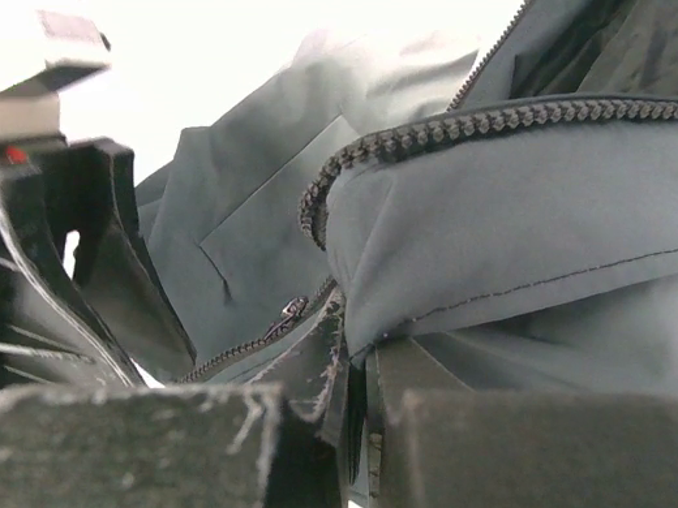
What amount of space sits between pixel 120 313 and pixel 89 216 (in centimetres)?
5.3

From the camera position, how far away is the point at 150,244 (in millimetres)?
429

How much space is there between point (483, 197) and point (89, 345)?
0.186m

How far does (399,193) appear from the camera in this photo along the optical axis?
0.104 m

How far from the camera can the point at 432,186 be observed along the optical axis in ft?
0.357

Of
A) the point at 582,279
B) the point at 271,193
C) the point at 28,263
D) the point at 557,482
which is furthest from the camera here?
the point at 271,193

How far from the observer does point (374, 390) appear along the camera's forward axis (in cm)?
8.0

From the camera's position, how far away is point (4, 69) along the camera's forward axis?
196mm

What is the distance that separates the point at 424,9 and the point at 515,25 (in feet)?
0.385

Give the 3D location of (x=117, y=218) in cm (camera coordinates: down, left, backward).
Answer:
(-1.8, 11.0, -25.8)

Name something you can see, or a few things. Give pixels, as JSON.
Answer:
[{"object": "zipper slider", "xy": [294, 310]}]

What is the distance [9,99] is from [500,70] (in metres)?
0.232

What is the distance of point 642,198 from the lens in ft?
0.454

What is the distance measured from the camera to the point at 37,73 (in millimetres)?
198

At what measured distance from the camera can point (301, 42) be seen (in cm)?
39.2

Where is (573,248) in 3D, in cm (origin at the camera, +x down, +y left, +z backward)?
(-0.2, -6.1, -13.0)

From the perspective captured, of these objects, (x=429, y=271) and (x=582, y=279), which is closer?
(x=429, y=271)

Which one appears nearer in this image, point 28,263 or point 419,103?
point 28,263
